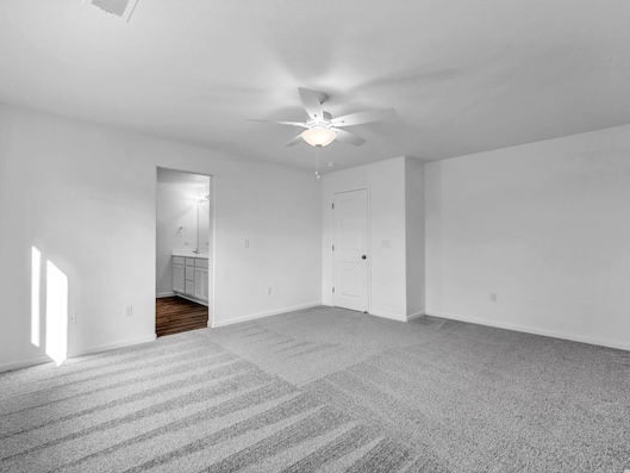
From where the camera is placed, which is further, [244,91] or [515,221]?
[515,221]

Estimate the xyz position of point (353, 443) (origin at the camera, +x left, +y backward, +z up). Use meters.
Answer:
(-0.22, -1.81, -1.19)

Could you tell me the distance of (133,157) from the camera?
11.8 ft

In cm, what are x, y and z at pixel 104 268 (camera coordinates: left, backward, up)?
(227, -339, -35)

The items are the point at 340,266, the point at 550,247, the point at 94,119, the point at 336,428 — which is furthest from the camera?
the point at 340,266

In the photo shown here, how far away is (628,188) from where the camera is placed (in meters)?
3.35

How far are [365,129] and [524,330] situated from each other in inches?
127

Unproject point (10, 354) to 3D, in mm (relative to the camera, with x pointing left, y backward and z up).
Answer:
(2776, -2872, -1074)

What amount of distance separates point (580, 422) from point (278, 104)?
320 cm

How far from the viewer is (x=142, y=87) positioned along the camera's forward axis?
251 centimetres

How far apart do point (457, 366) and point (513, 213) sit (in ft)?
7.57

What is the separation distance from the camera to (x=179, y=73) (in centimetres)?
229

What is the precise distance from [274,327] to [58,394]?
2.32 meters

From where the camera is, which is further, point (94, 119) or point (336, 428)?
point (94, 119)

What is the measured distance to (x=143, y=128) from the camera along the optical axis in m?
3.42

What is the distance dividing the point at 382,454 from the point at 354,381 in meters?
0.88

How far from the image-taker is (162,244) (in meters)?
6.64

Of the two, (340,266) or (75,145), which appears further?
(340,266)

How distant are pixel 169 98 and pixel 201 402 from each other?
246 centimetres

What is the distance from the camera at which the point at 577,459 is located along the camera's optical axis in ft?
5.55

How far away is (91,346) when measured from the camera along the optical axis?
10.8 ft

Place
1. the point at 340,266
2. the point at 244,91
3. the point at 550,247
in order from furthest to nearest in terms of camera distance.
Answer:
the point at 340,266 → the point at 550,247 → the point at 244,91

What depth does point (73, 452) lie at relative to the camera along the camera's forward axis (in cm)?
175
